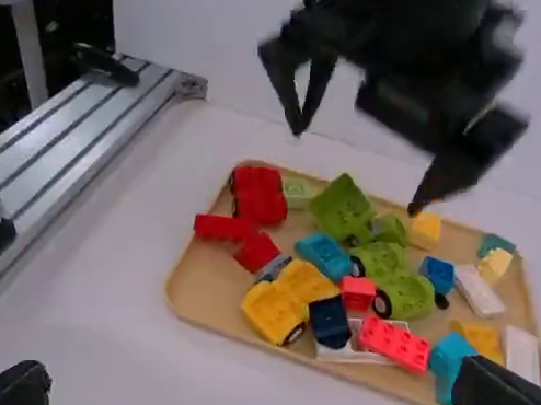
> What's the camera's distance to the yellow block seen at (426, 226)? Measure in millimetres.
The depth is 524 mm.
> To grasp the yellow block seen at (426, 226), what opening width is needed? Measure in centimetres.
Somewhere near 3.5 cm.
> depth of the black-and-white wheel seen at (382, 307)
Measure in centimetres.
The black-and-white wheel seen at (382, 307) sits about 43.3 cm away.
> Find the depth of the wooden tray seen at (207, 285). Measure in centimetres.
That's 43.8 cm.
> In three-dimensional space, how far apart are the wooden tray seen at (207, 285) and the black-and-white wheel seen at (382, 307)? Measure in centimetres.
They're about 17.9 cm apart.
